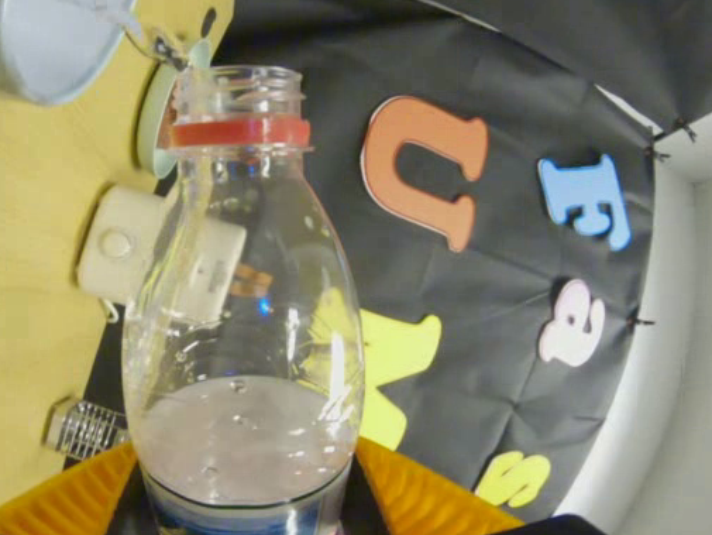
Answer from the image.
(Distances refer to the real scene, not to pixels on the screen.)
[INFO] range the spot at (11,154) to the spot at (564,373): 1.334 m
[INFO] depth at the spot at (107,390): 0.681 m
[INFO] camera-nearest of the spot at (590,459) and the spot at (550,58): the spot at (550,58)
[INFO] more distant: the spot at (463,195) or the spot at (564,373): the spot at (564,373)
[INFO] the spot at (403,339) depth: 0.937 m
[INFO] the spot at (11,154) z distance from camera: 0.236 m
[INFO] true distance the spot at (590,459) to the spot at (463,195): 1.182 m
